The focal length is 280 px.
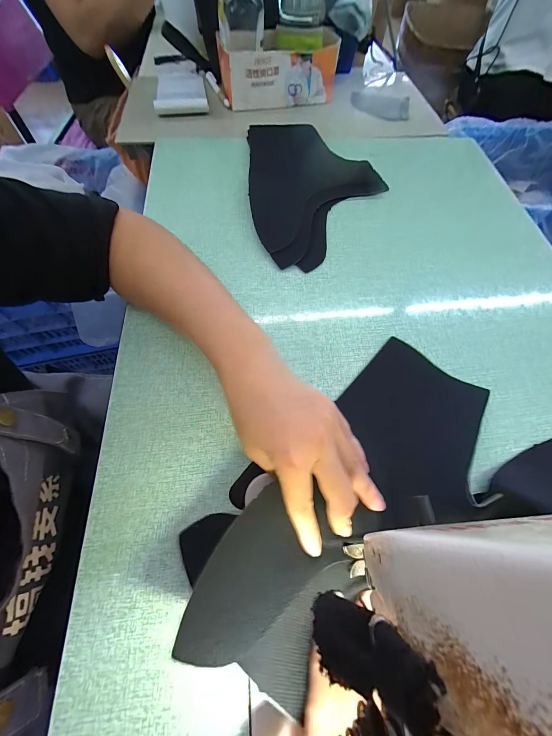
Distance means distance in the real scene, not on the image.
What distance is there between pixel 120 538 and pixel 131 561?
0.02m

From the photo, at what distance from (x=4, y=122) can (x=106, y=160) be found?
1.24 metres

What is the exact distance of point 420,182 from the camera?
466 millimetres

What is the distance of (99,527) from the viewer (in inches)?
8.21

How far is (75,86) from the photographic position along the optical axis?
77.1 cm

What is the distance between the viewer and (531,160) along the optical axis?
905 mm

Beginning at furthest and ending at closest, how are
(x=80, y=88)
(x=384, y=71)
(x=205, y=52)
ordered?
(x=80, y=88), (x=384, y=71), (x=205, y=52)

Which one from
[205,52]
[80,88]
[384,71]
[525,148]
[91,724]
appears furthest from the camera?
[525,148]

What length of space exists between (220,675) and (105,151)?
39.99 inches

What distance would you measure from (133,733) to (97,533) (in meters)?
0.11

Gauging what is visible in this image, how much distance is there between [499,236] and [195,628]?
793mm

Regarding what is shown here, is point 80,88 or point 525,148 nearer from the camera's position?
point 80,88

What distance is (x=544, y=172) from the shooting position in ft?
3.17

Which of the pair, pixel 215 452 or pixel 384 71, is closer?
pixel 215 452

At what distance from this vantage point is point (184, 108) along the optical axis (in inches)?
18.75

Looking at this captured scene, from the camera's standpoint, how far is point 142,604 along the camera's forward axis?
0.19 m

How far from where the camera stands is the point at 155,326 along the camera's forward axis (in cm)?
28.7

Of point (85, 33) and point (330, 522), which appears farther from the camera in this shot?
point (85, 33)

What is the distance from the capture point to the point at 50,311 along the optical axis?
65.4cm

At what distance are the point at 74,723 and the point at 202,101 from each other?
71.6 centimetres

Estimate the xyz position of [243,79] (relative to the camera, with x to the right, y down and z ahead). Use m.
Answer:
(-0.055, -0.487, 0.474)

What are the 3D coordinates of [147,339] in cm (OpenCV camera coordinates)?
(-12.7, -2.8, 27.8)

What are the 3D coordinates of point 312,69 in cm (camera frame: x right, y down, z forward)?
(6.0, -49.0, 46.1)
